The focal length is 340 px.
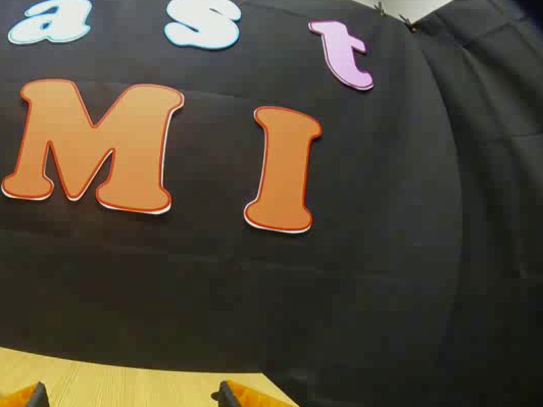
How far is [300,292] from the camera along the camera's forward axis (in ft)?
2.02

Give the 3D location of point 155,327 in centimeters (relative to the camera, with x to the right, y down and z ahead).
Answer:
(-20.2, 26.2, 53.6)

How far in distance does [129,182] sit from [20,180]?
0.682ft

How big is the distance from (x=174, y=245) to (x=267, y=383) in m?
0.36

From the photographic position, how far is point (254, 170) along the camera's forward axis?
594mm

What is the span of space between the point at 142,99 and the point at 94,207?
0.24 meters

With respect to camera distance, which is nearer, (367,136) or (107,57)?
(107,57)

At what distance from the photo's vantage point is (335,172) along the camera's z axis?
2.123 ft

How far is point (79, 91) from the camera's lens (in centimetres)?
50.4

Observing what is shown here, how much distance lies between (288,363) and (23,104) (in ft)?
2.60

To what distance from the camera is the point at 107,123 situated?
514mm

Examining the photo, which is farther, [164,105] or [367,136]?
[367,136]

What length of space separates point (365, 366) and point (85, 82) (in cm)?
89.5

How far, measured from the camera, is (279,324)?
60.5 cm

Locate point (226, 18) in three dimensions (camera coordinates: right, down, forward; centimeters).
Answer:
(-4.6, -45.8, 61.9)

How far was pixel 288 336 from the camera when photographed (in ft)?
2.00

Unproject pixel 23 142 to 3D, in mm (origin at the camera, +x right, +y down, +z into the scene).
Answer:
(-432, -147, 465)

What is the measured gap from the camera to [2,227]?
17.70 inches

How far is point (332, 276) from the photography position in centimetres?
63.6

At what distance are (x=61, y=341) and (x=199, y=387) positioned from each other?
0.29m

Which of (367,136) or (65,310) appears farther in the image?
(367,136)
